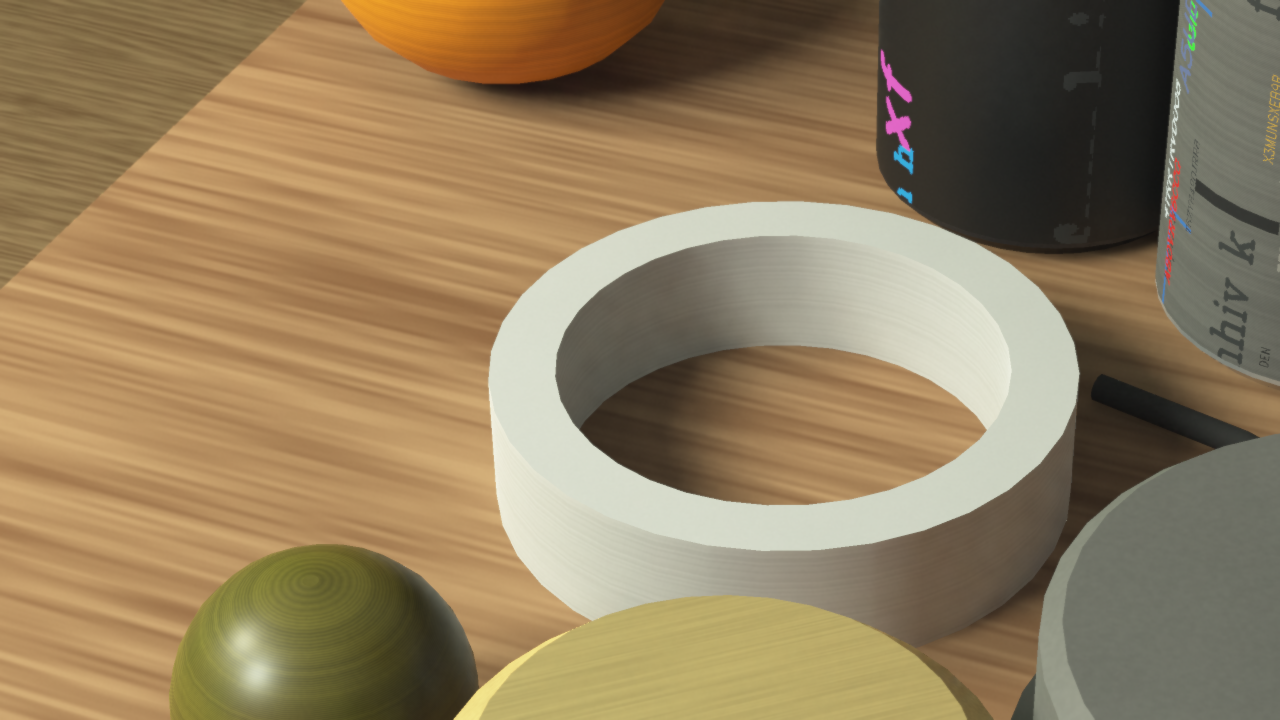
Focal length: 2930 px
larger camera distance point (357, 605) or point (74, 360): point (74, 360)
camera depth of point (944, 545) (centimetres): 45.8
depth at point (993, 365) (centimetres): 50.3
